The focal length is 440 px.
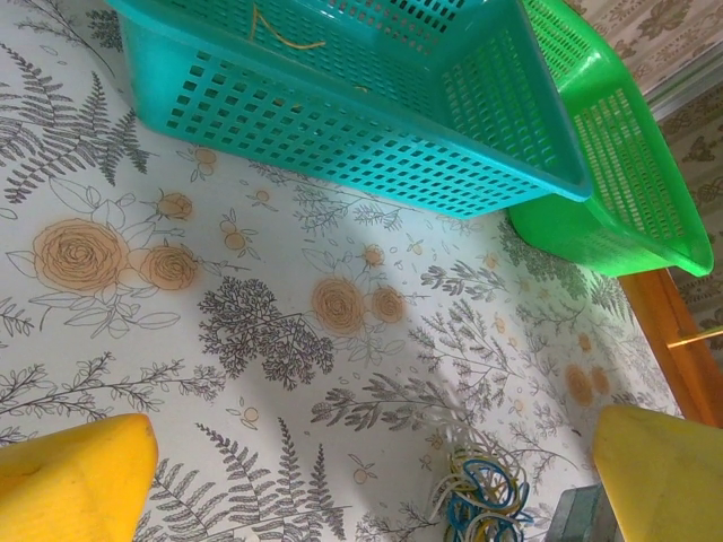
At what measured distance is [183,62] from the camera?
0.200 m

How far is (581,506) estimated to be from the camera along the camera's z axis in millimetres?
193

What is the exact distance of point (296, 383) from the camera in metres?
0.252

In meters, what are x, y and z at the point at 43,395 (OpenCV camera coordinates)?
(-0.136, 0.053, 0.185)

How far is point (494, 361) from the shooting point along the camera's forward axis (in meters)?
0.355

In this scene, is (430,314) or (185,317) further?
(430,314)

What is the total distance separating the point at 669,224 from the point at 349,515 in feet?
1.654

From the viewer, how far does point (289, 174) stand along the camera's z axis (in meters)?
0.314

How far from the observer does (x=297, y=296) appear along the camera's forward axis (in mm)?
276

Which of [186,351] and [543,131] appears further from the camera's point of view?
[543,131]

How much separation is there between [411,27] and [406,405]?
373 mm

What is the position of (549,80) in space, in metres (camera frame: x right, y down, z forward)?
(0.165, -0.171, 0.390)

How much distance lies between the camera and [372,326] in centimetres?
30.0

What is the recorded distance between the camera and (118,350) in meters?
0.207

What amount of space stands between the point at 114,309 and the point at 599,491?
0.241m

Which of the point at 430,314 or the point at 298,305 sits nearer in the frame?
the point at 298,305

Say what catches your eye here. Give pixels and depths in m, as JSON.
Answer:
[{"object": "teal basket", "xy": [339, 124], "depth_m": 0.250}]
